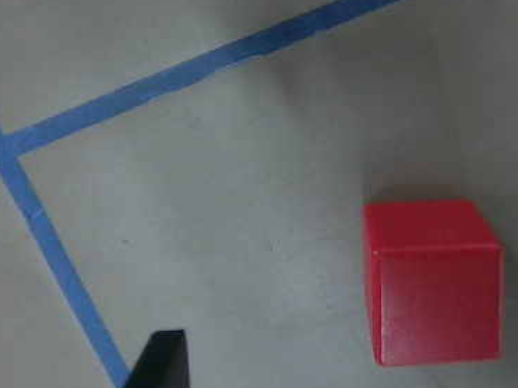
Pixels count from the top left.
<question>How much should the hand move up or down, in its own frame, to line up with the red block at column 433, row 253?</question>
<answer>0.5 centimetres up</answer>
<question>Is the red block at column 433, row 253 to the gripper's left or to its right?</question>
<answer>right</answer>
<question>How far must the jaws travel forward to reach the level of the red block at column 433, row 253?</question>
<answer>roughly 5.2 centimetres</answer>
